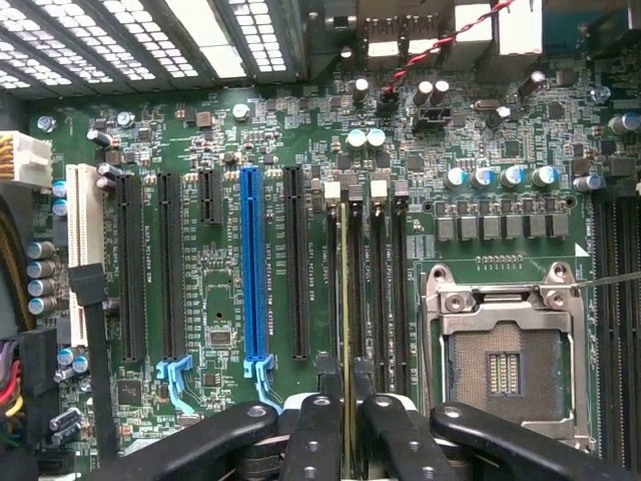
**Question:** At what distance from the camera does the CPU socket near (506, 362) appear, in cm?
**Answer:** 18.3

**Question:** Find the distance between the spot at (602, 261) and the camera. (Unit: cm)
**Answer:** 18.0

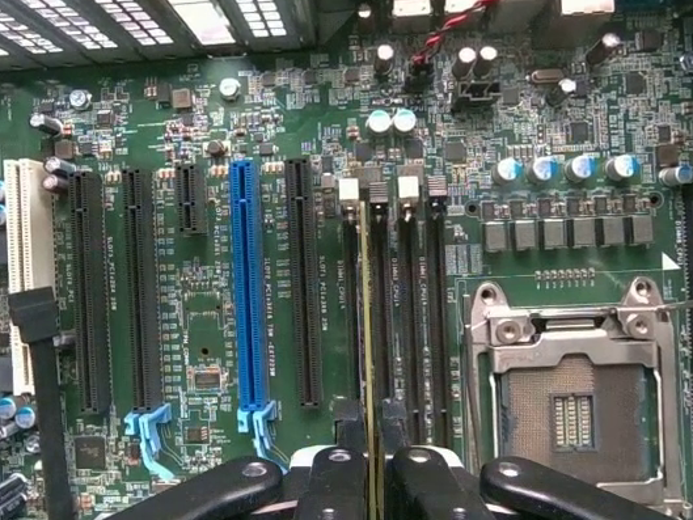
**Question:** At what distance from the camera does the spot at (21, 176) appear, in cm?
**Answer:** 18.2

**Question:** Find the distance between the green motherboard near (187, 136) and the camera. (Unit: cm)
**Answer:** 19.4

